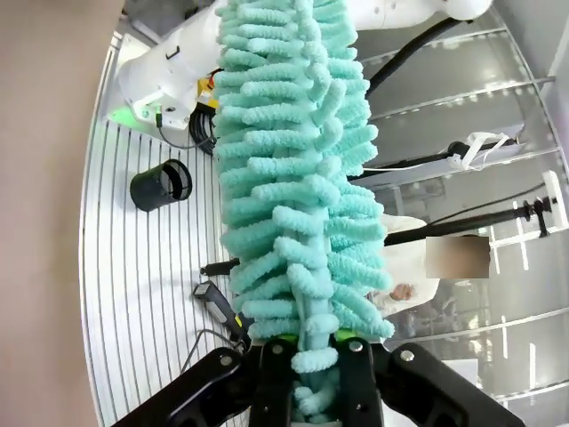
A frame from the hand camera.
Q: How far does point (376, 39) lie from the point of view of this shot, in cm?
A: 249.2 centimetres.
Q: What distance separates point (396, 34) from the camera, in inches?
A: 93.9 inches.
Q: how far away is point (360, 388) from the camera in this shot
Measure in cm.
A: 8.4 centimetres.
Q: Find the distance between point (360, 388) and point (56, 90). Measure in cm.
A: 46.0 centimetres.
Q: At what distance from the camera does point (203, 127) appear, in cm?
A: 79.9 centimetres.
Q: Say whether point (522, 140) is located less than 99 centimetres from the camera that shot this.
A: No.
